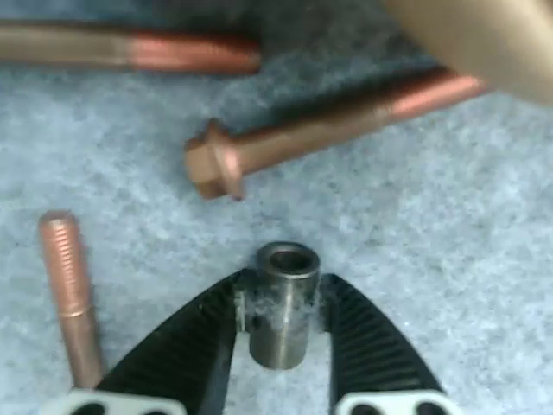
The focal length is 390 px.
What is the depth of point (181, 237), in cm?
11.2
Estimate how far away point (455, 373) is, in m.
0.134
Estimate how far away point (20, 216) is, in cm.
11.0
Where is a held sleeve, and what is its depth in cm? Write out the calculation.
Pixel: (283, 303)
Edge pixels: (277, 241), (277, 369)
Span in pixels = 369 - 241 = 128 px
True span: about 3.7 cm
Distance = focal length * true span / span in pixels = 390 * 3.7 / 128 = 11.3 cm
